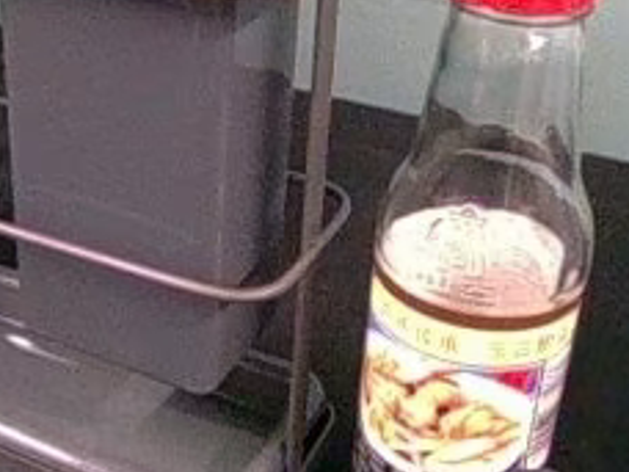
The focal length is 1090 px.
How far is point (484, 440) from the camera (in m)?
0.235
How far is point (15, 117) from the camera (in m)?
0.256
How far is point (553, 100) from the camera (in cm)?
21.5
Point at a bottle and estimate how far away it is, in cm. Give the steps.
Pixel: (484, 230)
Endpoints: (384, 209), (593, 250)
Apparent span = sqrt((593 - 384)^2 + (250 - 209)^2) = 213 px
Physical span ≈ 4.4 cm
Depth = focal length * physical span / apparent span = 1090 * 4.4 / 213 = 22.5 cm
